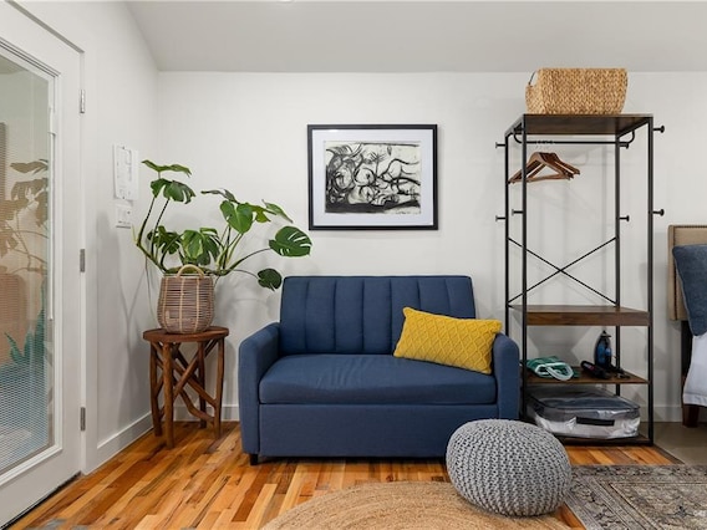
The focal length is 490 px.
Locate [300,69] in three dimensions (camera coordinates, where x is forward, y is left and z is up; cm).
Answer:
(321, 34, 128)

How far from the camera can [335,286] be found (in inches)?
120

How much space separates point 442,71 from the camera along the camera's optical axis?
3.19m

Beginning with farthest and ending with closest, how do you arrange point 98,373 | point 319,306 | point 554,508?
1. point 319,306
2. point 98,373
3. point 554,508

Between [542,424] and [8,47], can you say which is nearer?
[8,47]

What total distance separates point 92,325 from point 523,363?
2.24 m

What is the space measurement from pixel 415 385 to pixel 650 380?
1.37 meters

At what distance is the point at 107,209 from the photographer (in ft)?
8.59

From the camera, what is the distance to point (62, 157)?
2.25 meters

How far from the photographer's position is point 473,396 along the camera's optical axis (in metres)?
2.38

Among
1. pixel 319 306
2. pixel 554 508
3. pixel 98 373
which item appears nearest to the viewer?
pixel 554 508

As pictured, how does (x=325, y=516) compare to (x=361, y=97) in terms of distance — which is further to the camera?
(x=361, y=97)

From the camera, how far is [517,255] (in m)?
3.19

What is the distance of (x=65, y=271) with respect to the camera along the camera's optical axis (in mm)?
2263

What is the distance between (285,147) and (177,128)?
0.73 meters

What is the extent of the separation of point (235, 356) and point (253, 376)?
933 millimetres

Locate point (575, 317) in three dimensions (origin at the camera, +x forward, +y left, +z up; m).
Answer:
(2.65, -1.22, -0.29)

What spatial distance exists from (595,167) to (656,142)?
43 centimetres

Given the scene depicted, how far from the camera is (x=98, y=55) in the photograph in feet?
8.40

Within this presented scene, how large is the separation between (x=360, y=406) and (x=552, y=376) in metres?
1.13

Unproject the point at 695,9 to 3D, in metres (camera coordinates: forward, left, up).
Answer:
(2.76, -1.97, 1.47)

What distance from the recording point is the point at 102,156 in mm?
2580

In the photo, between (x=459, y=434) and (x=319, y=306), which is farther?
(x=319, y=306)
